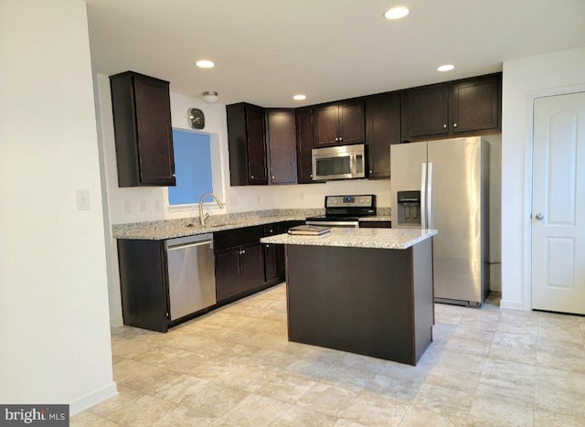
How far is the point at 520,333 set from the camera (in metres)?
2.95

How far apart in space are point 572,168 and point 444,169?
41.4 inches

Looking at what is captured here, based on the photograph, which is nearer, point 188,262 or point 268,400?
point 268,400

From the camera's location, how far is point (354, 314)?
266 centimetres

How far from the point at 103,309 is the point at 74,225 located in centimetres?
55

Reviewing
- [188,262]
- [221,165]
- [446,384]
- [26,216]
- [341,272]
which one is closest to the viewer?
[26,216]

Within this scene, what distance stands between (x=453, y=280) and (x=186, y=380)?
107 inches

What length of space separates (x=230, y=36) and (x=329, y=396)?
251 cm

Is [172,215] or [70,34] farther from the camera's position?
[172,215]

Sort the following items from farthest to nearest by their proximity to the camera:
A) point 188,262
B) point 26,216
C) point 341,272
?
point 188,262
point 341,272
point 26,216

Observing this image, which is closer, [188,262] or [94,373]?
[94,373]

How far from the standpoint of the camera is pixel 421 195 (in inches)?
146

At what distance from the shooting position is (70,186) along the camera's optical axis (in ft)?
6.66

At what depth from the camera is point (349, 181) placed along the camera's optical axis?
5031mm

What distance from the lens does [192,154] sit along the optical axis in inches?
176

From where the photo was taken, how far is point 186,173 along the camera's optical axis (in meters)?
4.39

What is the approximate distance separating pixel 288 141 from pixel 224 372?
3.32m

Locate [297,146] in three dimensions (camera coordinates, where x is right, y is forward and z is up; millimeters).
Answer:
(70, 5074, 932)

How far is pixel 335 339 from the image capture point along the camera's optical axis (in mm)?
2771

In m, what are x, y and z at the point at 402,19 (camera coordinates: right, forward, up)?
(0.75, 2.47, 1.32)

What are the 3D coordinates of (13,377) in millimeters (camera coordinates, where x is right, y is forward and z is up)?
(-1383, 1799, -810)

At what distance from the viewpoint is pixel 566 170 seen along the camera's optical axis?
10.7ft

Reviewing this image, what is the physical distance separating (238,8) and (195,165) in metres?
2.53
